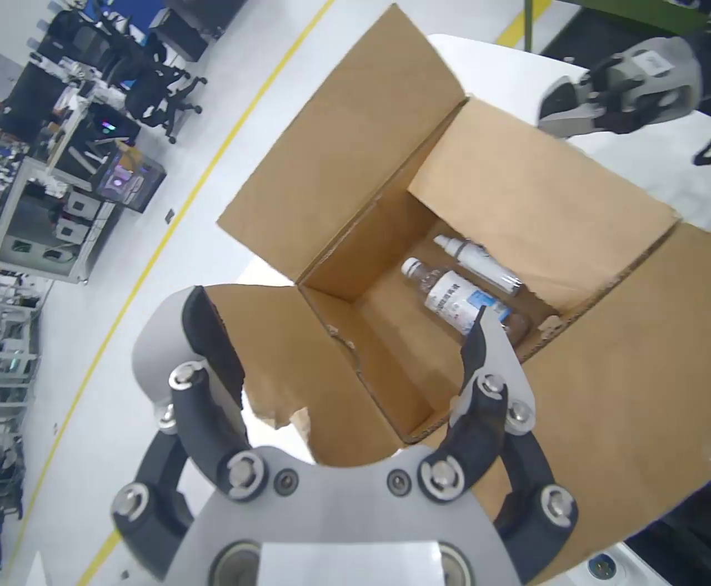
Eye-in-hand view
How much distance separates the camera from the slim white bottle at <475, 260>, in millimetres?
365 millimetres
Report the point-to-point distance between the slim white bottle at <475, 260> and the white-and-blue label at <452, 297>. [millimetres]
62 millimetres
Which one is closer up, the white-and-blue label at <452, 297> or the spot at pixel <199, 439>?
The spot at pixel <199, 439>
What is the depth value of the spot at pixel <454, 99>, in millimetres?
292 millimetres
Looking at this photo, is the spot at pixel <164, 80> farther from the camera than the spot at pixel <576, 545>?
Yes
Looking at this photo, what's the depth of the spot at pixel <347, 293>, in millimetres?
435 millimetres
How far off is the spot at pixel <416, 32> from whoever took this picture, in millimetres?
255 millimetres
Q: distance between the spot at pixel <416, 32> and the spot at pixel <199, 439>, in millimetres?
376 millimetres
